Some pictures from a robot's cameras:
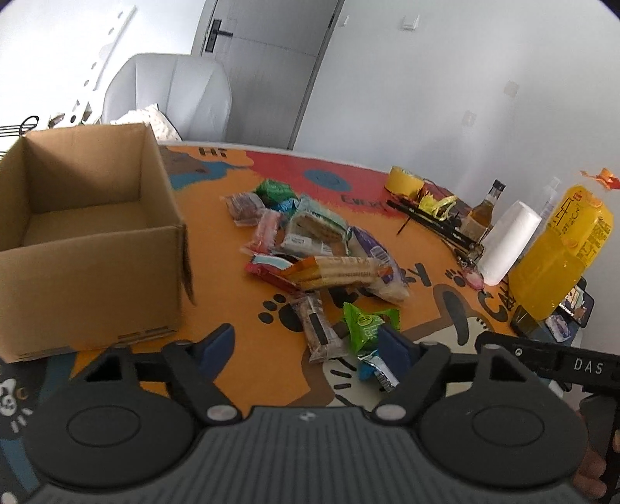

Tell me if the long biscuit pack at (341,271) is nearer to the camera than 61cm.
Yep
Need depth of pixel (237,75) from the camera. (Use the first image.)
About 159.8cm
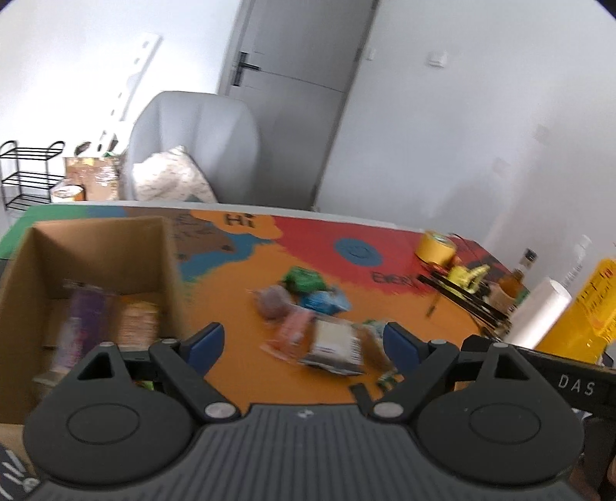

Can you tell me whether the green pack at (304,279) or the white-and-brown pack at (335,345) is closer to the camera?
The white-and-brown pack
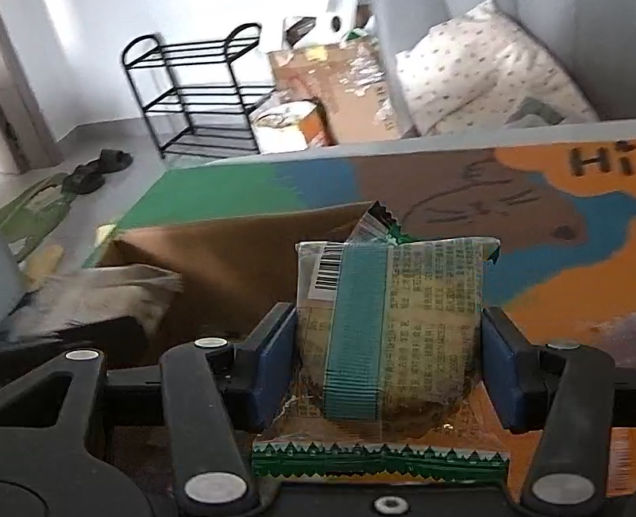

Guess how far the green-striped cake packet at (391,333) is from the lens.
About 12.7cm
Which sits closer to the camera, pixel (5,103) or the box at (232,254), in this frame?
The box at (232,254)
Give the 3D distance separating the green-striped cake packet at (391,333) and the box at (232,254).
About 19.6cm
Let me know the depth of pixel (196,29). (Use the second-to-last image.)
About 125.1cm
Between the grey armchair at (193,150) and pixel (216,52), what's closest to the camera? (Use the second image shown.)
The grey armchair at (193,150)
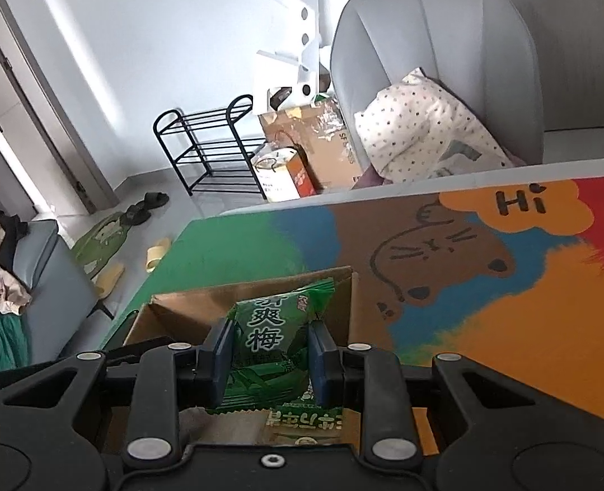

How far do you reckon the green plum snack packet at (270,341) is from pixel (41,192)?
About 355.5cm
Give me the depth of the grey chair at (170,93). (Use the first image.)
About 84.9cm
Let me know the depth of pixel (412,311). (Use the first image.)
About 30.7cm
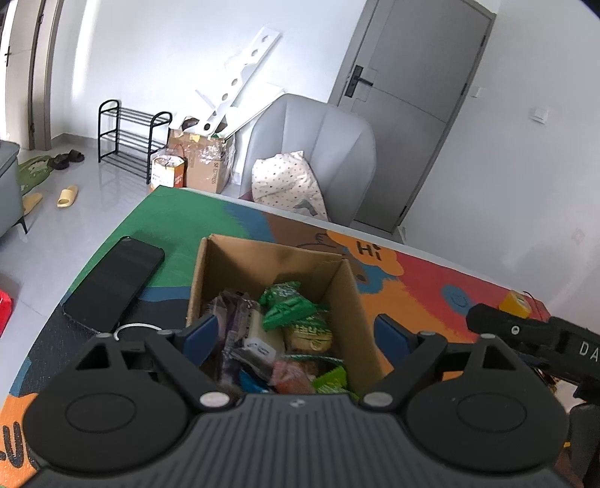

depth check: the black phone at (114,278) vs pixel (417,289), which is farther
Pixel (417,289)
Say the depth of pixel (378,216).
About 217.2cm
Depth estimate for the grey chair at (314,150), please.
About 103.1cm
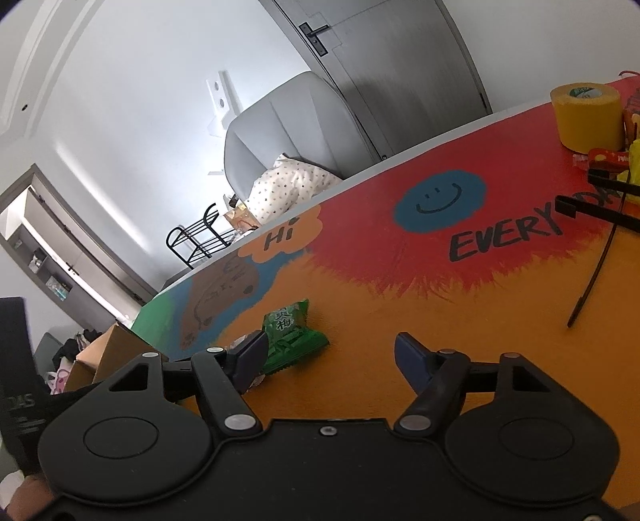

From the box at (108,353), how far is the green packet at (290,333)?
About 19.4cm
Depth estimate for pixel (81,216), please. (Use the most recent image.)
About 210.4cm
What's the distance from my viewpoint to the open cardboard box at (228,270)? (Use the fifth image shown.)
About 29.8cm
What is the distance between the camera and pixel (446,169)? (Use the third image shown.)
About 47.6cm
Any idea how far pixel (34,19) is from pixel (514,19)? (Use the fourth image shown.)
About 273.1cm
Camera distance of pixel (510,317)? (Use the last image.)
About 15.6cm
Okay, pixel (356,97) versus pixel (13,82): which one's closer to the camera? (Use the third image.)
Pixel (356,97)
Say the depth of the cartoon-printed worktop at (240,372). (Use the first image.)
About 19.4cm
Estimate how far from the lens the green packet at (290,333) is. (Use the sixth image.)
About 21.5cm
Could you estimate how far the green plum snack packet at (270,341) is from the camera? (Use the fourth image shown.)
About 13.1cm
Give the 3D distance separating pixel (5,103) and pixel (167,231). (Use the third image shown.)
About 285.9cm
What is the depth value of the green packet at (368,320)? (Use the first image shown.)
About 23.5cm
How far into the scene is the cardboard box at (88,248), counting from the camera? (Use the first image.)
About 11.2cm
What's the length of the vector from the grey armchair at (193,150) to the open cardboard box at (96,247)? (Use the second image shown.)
About 83.1cm
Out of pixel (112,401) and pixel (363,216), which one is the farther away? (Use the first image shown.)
Pixel (363,216)
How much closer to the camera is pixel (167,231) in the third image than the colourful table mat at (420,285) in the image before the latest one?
18.9cm
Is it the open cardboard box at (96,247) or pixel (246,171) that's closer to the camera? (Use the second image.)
The open cardboard box at (96,247)
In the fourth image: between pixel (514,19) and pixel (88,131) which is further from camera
Pixel (88,131)
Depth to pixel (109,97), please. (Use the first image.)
About 68.7cm
